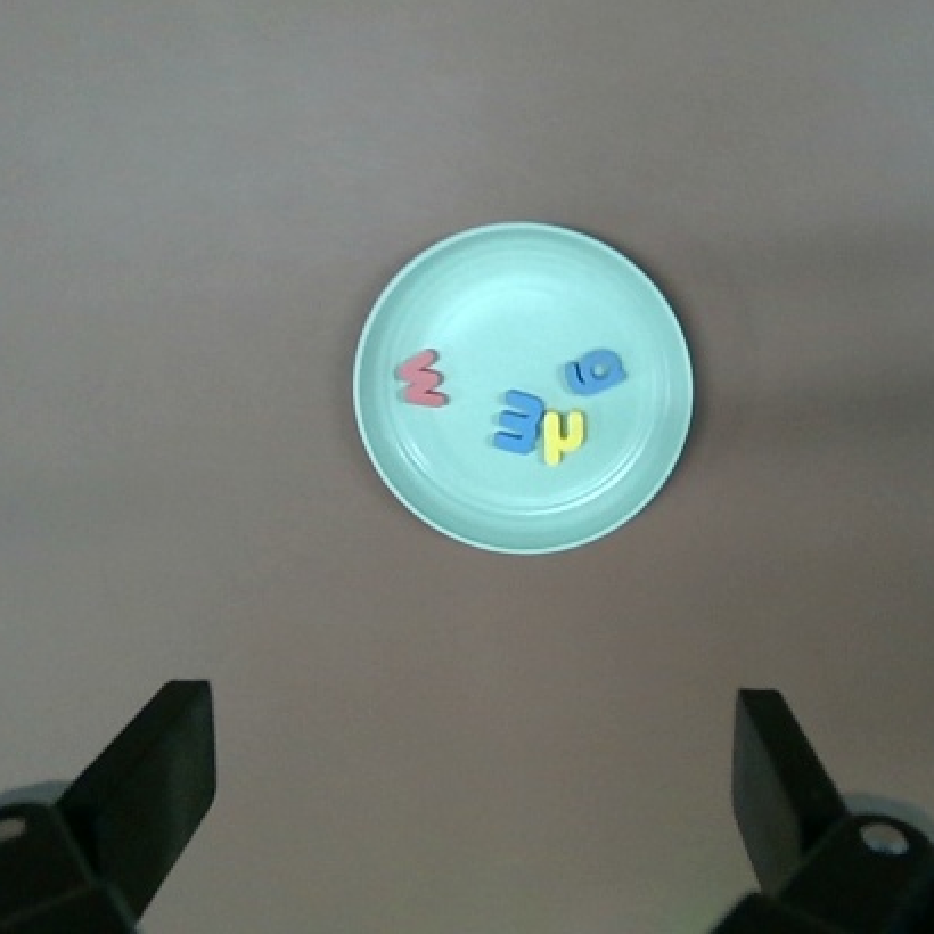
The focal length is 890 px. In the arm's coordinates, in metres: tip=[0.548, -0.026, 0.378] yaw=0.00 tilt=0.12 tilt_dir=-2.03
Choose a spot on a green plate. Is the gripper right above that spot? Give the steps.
Green plate: at (509, 301)
Where the gripper would land: (550, 374)
Gap right in the image ≈ -0.025 m
Gap up in the image ≈ 0.044 m
Image right, in the arm's axes = (cos(yaw), sin(yaw)) = (cos(0.00), sin(0.00)) = (1.000, 0.000)
Image up, in the arm's axes = (-sin(yaw), cos(yaw)) = (0.000, 1.000)
Move = gap right * image right + gap up * image up = -0.025 * (1.000, 0.000) + 0.044 * (0.000, 1.000) = (-0.025, 0.044) m
Target = tip + move = (0.548, -0.026) + (-0.025, 0.044) = (0.523, 0.018) m
Distance to move = sqrt((-0.025)^2 + 0.044^2) = 0.051 m
Lined up (within 0.02 m)? 0.051 >= 0.02, so no
